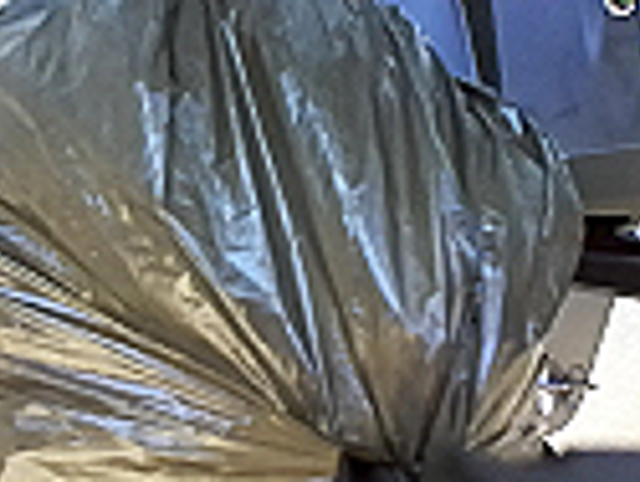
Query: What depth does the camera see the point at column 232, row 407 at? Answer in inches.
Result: 4.9in or so.
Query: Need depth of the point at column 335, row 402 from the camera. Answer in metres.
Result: Roughly 0.120m from the viewpoint.
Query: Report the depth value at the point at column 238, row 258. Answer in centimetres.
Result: Its depth is about 12.6cm.
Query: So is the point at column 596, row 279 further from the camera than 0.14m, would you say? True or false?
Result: True.
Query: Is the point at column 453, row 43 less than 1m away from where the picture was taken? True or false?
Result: True.
